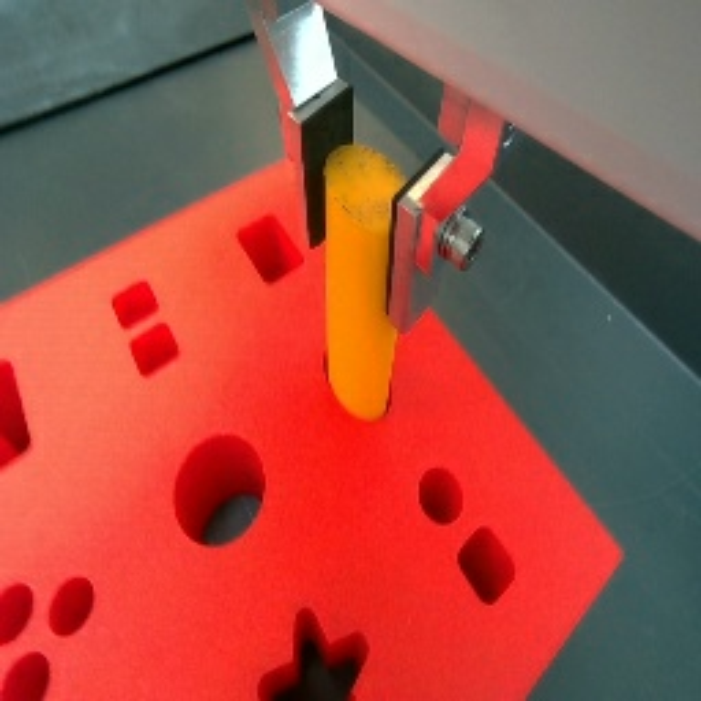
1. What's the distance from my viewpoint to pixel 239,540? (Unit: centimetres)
15.8 centimetres
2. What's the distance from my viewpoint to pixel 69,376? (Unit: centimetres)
18.6 centimetres
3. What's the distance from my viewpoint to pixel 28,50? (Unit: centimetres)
34.0 centimetres
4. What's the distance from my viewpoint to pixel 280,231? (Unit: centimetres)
23.8 centimetres
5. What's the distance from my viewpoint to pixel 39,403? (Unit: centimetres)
17.9 centimetres
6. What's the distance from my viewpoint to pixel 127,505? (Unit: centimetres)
16.2 centimetres
